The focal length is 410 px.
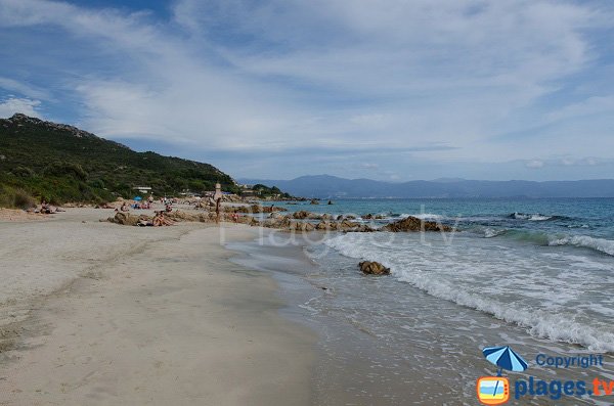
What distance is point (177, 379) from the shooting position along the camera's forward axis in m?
4.12

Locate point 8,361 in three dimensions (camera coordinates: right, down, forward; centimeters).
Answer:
(-303, 161, 415)

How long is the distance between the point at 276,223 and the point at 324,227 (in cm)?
363

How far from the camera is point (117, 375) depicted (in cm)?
408

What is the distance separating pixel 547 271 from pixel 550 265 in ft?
4.22

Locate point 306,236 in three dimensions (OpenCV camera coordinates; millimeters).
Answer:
(-30, 1983, 24016)

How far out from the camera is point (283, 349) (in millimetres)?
5402

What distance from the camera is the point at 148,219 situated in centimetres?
2208

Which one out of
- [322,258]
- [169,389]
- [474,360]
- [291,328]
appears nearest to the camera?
[169,389]

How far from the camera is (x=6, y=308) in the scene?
225 inches

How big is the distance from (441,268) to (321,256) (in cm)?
513

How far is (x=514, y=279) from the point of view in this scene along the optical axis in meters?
10.4

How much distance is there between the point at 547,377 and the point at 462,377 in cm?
102

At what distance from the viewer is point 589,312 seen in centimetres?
729

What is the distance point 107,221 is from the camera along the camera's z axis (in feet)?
69.6

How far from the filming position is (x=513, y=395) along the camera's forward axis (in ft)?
14.1

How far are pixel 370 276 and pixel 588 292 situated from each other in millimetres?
5043

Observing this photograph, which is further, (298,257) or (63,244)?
(298,257)

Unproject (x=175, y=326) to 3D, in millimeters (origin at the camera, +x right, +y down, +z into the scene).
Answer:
(-1855, 1747, 5770)

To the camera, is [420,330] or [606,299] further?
[606,299]

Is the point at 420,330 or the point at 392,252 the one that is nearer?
the point at 420,330

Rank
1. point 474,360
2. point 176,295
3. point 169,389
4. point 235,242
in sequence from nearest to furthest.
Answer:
point 169,389 < point 474,360 < point 176,295 < point 235,242

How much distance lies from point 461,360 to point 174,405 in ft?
11.7
